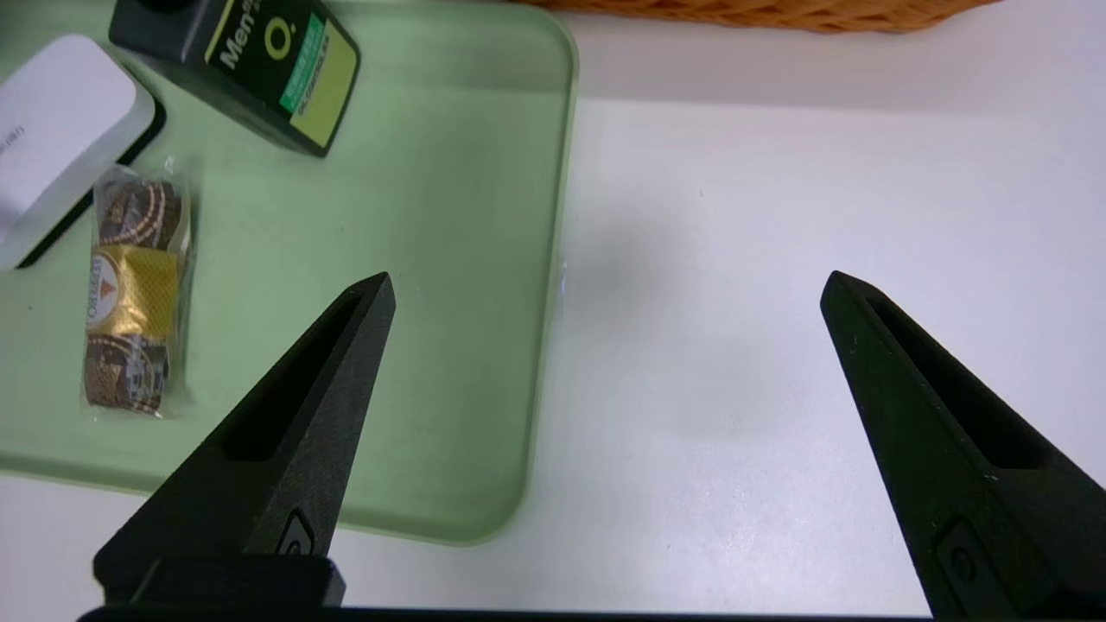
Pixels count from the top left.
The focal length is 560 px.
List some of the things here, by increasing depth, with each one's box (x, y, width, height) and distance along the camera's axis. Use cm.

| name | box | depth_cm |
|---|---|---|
| chocolate candy pack | [84, 167, 108, 249] | 26.8 |
| white plastic device | [0, 35, 156, 235] | 28.2 |
| green tray | [0, 0, 576, 543] | 29.2 |

